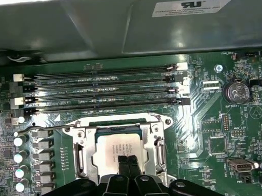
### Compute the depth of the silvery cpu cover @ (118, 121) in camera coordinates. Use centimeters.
Roughly 18.9cm from the viewpoint.

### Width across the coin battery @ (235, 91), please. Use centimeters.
Approximately 2.4cm.

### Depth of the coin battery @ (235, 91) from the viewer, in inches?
7.3in or so.

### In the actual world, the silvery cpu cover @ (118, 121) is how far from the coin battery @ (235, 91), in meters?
They're about 0.111m apart.

